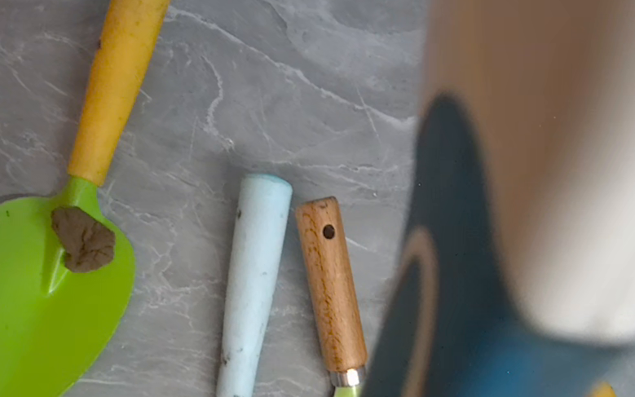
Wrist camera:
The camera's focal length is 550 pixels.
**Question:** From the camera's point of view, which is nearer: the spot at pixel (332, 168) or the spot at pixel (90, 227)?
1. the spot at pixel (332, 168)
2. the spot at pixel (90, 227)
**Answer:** 2.

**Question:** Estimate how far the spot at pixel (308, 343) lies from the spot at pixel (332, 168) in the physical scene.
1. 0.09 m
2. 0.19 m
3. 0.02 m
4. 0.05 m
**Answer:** 1.

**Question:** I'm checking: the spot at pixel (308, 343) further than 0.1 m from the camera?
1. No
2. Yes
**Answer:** 2.

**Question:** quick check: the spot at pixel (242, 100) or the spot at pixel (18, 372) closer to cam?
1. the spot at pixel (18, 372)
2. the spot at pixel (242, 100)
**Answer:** 1.

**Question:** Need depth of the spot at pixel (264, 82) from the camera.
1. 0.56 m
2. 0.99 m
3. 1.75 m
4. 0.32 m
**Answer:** 4.

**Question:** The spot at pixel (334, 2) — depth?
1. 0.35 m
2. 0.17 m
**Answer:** 1.

